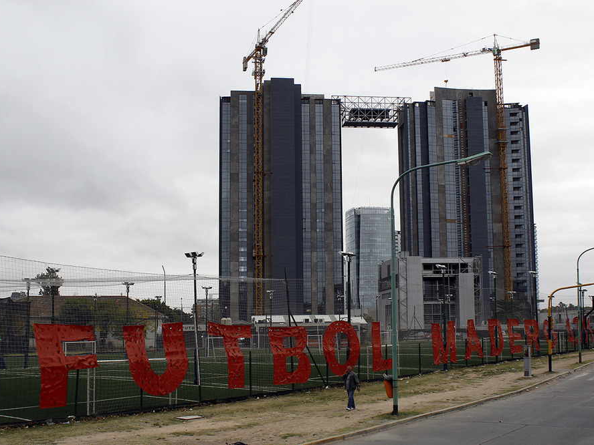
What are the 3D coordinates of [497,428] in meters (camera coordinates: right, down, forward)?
(6.00, 6.19, 17.47)

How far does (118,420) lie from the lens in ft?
64.6

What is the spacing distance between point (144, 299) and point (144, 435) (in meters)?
6.13

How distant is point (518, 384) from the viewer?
30531 millimetres

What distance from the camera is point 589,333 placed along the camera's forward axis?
2955 inches

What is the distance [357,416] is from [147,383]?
773 centimetres

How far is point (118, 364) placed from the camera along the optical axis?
48.9 m

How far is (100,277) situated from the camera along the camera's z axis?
829 inches

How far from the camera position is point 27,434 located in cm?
1697

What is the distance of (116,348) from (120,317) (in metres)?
2.82

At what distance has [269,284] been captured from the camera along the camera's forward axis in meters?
33.9

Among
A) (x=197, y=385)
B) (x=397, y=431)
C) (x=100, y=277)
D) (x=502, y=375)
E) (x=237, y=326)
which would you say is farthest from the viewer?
(x=502, y=375)

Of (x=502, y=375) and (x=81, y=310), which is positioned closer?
(x=81, y=310)

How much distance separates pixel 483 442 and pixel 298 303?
31.7m

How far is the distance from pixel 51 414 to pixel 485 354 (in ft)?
150

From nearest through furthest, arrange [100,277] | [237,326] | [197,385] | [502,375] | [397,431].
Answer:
[397,431], [100,277], [237,326], [197,385], [502,375]

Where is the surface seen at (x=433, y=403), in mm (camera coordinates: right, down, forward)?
(5537, 7368, 23701)

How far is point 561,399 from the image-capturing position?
964 inches

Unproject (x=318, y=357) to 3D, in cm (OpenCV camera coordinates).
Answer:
(191, 1193, 5117)

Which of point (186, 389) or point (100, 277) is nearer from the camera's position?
point (100, 277)

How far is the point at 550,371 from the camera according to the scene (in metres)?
37.7

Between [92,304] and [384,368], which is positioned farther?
[384,368]

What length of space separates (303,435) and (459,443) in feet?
15.0
